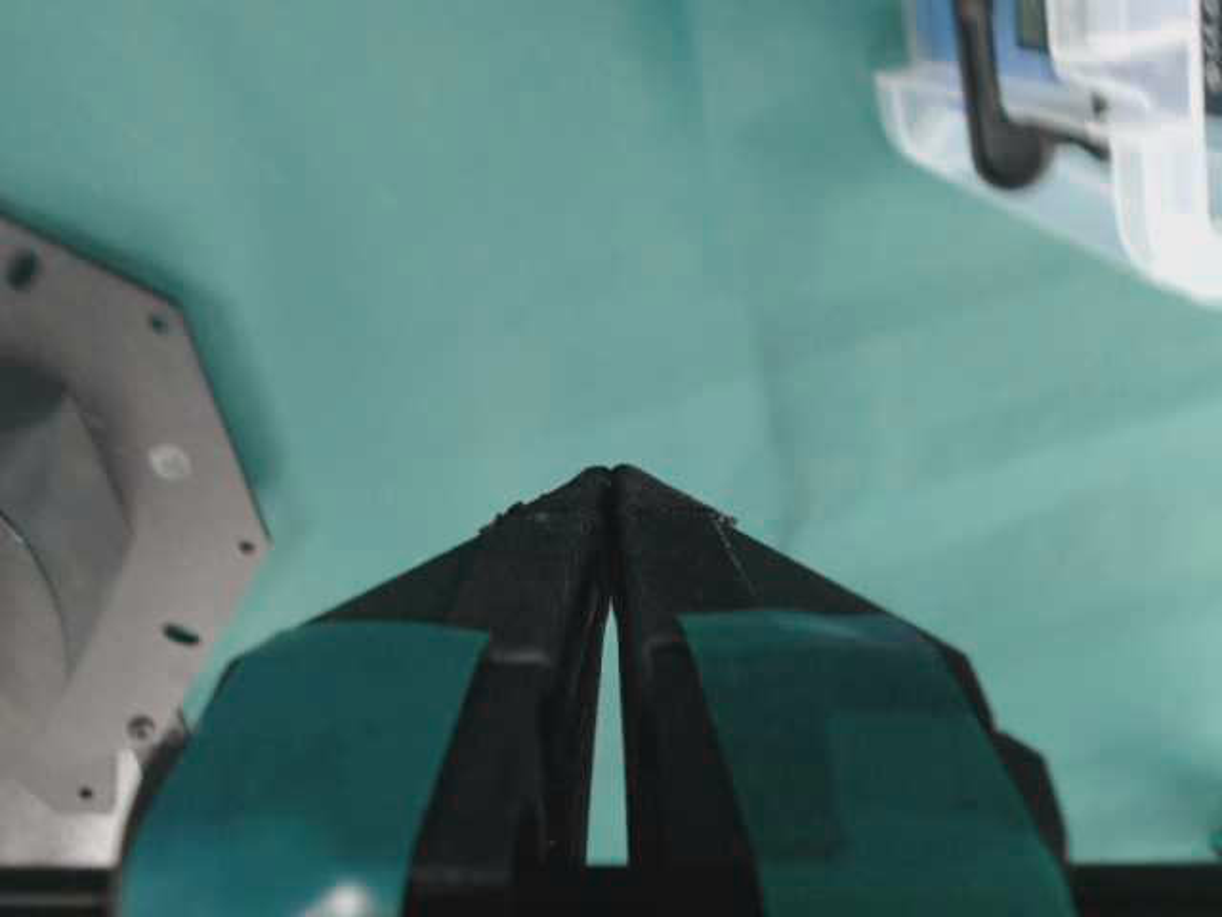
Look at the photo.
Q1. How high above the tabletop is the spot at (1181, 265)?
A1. approximately 162 mm

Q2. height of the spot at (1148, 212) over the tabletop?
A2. approximately 160 mm

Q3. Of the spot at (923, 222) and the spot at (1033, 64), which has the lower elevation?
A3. the spot at (923, 222)

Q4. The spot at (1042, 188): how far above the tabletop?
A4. approximately 104 mm

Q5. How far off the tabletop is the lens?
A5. approximately 394 mm

